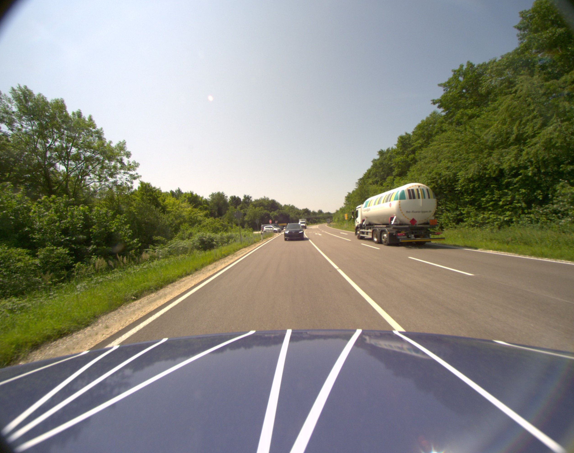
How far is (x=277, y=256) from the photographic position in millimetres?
10837

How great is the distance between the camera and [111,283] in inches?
287

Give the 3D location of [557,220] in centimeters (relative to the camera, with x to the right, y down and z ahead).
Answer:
(1519, -31, 1137)

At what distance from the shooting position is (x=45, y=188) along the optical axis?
14611 millimetres

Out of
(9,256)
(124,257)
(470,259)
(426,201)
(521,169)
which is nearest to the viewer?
(9,256)

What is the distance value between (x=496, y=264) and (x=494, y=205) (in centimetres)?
1009

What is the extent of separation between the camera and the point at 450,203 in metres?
9.45

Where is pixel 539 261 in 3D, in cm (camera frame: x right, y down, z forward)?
(966, 135, 777)

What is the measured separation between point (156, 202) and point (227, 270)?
15578 millimetres

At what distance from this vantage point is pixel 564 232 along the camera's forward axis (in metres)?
9.79

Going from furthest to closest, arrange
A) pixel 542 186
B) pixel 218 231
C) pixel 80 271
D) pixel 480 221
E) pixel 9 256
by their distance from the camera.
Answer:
pixel 218 231, pixel 480 221, pixel 542 186, pixel 80 271, pixel 9 256

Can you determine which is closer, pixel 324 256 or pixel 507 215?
pixel 324 256

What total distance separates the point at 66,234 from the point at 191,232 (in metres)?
9.73

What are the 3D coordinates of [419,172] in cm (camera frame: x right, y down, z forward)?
(1673, -686, 2586)

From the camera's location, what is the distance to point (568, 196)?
33.5 ft

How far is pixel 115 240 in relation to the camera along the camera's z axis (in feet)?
33.0

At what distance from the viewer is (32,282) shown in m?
6.86

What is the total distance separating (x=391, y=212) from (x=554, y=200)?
8766 millimetres

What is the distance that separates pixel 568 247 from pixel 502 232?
3.61m

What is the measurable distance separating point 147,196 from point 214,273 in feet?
51.2

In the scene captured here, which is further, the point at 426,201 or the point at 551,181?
the point at 551,181

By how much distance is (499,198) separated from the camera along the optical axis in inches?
550

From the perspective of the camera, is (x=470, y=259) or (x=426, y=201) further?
(x=426, y=201)
